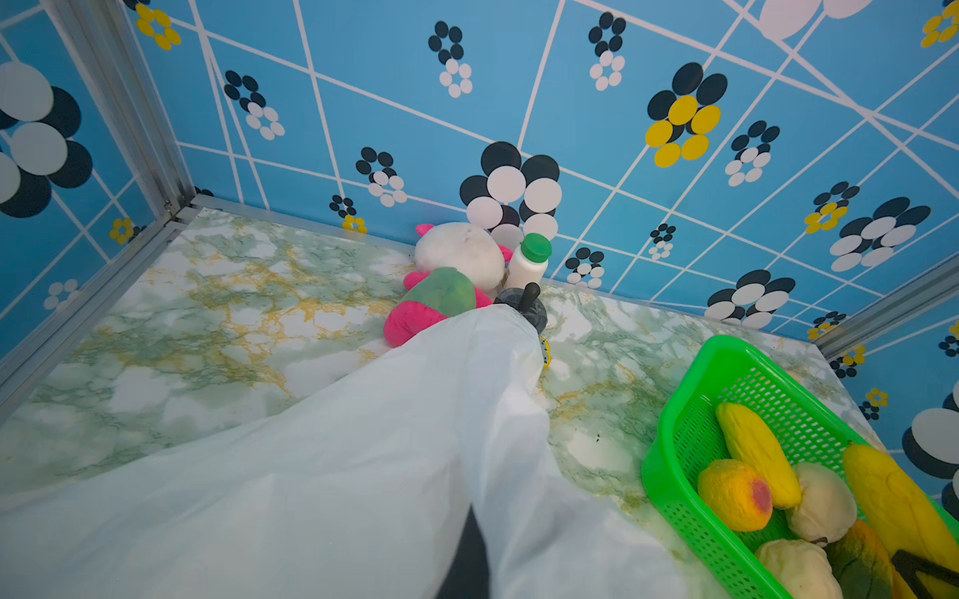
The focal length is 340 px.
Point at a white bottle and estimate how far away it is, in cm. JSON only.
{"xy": [527, 265], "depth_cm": 45.3}
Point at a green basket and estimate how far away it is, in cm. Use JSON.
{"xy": [730, 373], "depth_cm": 48.0}
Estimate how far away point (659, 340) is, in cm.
56.6
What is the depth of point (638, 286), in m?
0.626
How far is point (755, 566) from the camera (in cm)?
28.8
